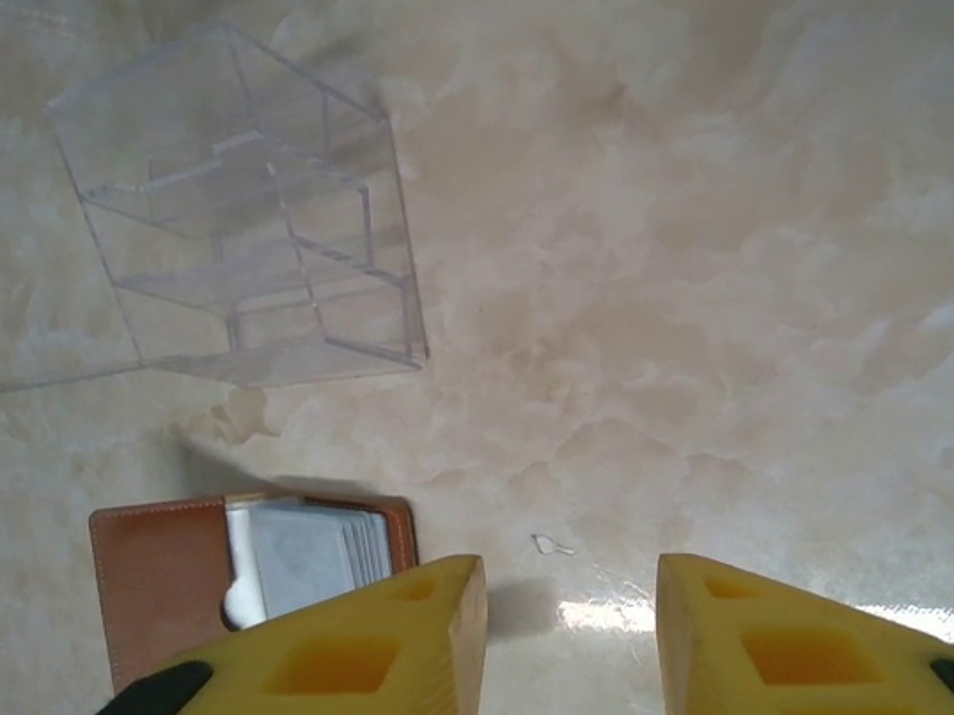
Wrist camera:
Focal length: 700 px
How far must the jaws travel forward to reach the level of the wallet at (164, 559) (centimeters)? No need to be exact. 16 cm
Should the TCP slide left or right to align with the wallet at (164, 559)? Left
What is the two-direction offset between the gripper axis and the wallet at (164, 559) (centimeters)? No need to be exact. Left: 18 cm, down: 16 cm
